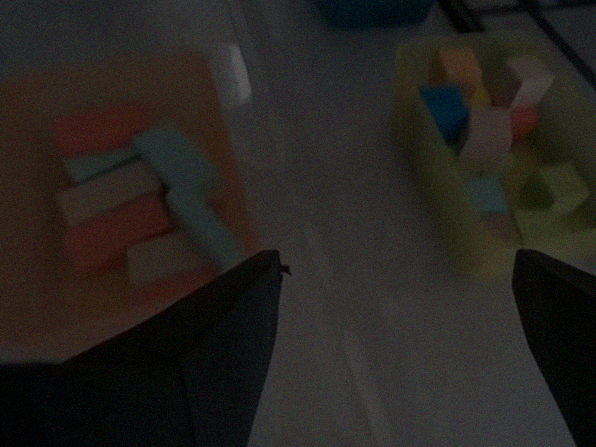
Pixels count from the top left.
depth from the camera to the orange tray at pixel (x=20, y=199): 25.4 centimeters
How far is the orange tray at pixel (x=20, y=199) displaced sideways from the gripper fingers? left by 19.9 centimeters
